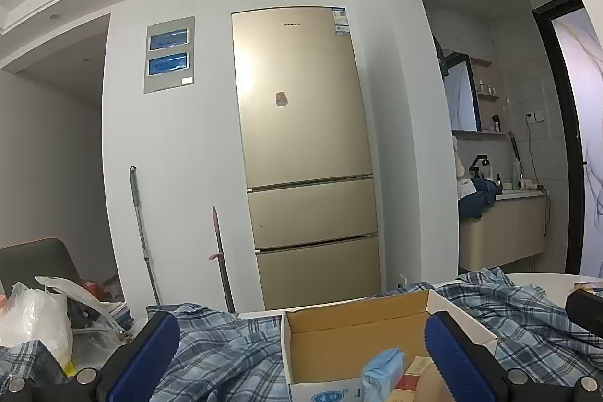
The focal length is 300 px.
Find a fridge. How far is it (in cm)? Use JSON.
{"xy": [301, 112], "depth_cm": 112.9}
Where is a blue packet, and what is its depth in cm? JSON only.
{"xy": [381, 374], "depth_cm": 20.6}
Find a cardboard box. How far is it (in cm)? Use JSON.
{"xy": [328, 344], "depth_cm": 39.1}
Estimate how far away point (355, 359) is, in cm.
34.6
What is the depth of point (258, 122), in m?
1.114
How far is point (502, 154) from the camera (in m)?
1.818
